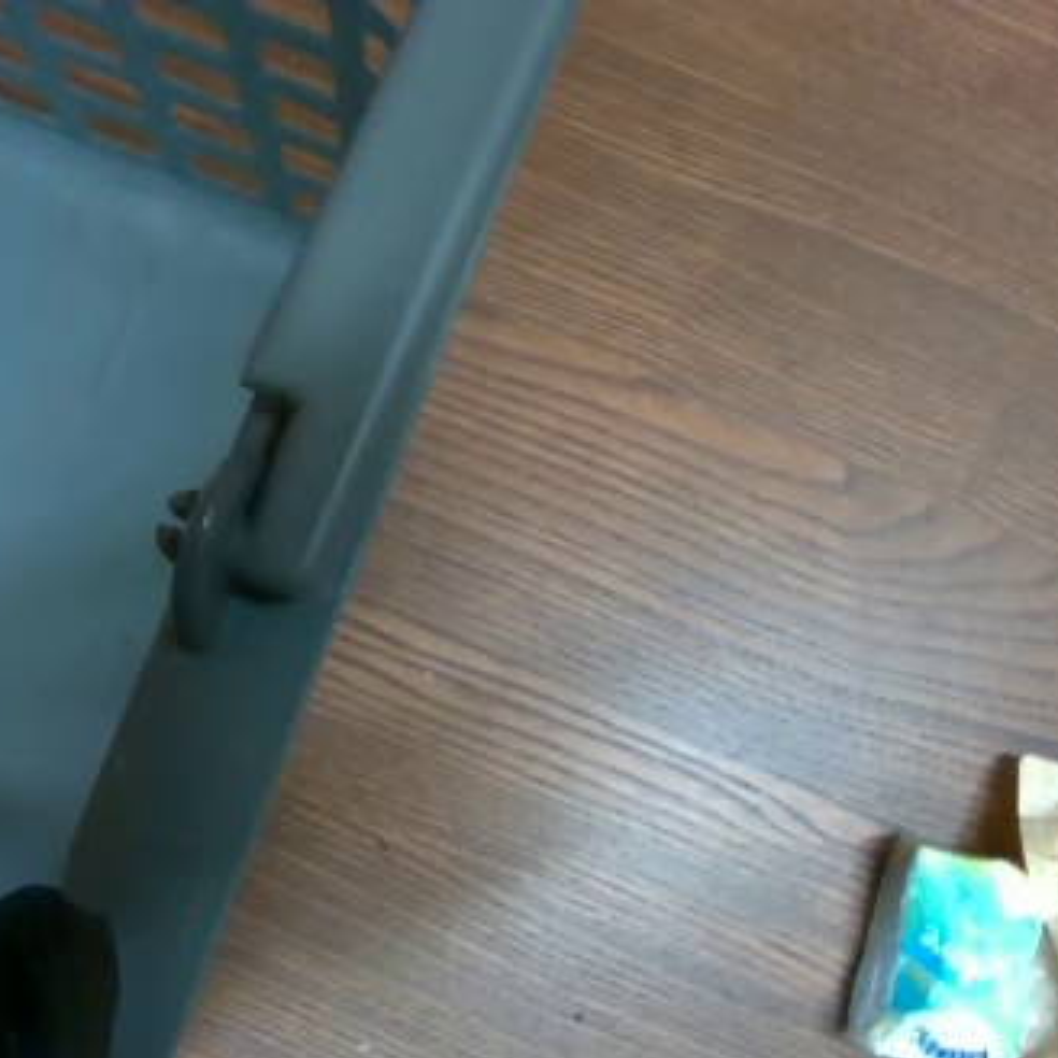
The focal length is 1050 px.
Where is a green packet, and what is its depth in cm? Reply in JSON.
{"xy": [953, 1001], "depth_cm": 34.8}
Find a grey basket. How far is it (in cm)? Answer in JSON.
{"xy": [20, 256], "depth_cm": 37.8}
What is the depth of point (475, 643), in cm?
38.0
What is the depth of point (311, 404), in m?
0.166
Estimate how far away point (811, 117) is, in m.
0.425
